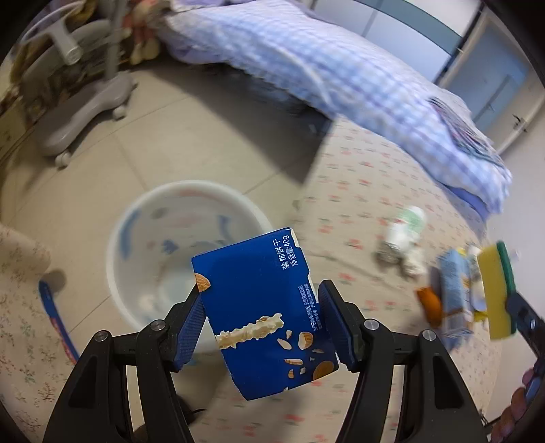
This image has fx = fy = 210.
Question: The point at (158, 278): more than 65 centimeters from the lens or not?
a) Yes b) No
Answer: b)

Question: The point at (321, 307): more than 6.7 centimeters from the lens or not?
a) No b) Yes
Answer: b)

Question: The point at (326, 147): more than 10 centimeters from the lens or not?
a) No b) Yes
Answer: b)

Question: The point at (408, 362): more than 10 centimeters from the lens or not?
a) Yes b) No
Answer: b)

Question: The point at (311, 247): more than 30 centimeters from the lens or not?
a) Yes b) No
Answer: b)

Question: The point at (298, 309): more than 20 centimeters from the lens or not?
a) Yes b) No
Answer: b)

